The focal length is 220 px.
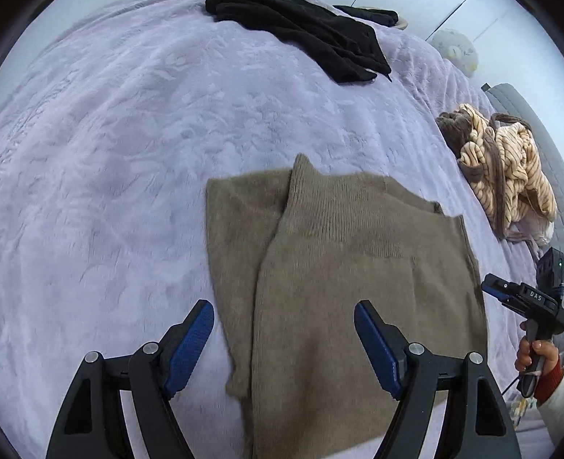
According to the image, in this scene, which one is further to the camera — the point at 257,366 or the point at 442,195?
the point at 442,195

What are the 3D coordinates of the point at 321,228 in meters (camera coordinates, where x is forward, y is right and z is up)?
(0.204, 0.036, 0.001)

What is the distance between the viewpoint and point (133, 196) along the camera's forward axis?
15.2 centimetres

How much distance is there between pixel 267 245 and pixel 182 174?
0.09 meters

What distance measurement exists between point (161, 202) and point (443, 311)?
0.35 metres

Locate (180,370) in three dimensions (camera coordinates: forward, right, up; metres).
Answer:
(0.066, -0.039, -0.052)

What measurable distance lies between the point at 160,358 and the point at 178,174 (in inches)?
5.89

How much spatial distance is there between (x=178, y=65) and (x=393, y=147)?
341 millimetres

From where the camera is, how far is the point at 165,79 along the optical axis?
0.20 m

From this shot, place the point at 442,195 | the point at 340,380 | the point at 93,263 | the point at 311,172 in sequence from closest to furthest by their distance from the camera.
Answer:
the point at 93,263
the point at 340,380
the point at 311,172
the point at 442,195

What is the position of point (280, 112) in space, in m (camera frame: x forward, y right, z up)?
(0.245, -0.001, 0.140)

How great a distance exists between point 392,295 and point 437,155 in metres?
0.38

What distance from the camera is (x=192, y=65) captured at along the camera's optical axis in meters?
0.22

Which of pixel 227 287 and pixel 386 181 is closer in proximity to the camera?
pixel 227 287

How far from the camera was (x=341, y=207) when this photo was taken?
0.22 meters

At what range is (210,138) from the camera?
19.5 cm

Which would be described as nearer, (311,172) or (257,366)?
(257,366)

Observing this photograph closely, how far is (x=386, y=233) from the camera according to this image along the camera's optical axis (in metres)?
0.24

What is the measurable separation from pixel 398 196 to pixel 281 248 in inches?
7.29

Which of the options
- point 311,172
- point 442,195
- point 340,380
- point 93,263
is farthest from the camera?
point 442,195

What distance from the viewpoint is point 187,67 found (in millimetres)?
216

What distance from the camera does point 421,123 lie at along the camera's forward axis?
1.443ft

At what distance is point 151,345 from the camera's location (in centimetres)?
6.6
